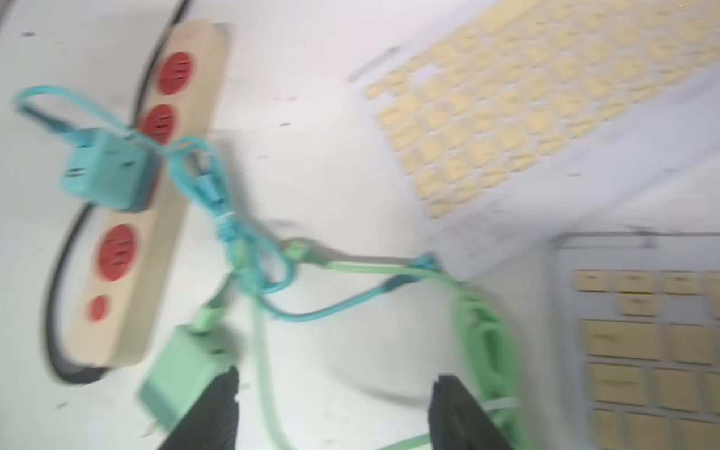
Not the pixel distance, the real one: how far is the plugged-in teal adapter at pixel (108, 169) from the green adapter at pixel (180, 378)?
[A] 38.8cm
[B] 68.0cm
[C] 22.1cm
[D] 12.6cm
=> [D] 12.6cm
Is distance camera to the green adapter at pixel (180, 378) smaller than 9cm?
[A] Yes
[B] No
=> [B] No
Which is nearer in depth, pixel (702, 165) or pixel (3, 8)?
[A] pixel (702, 165)
[B] pixel (3, 8)
=> [A] pixel (702, 165)
I'd like the distance from the camera to the plugged-in teal adapter at pixel (108, 169).
[A] 22.3cm
[B] 8.3cm
[C] 13.6cm
[D] 5.1cm
=> [A] 22.3cm
What distance separates pixel (344, 167) from the camera?
[A] 12.6cm
[B] 25.4cm
[C] 17.9cm
=> [B] 25.4cm
Which one's nearer, pixel (291, 441) or pixel (652, 249)?
[A] pixel (291, 441)
[B] pixel (652, 249)
=> [B] pixel (652, 249)
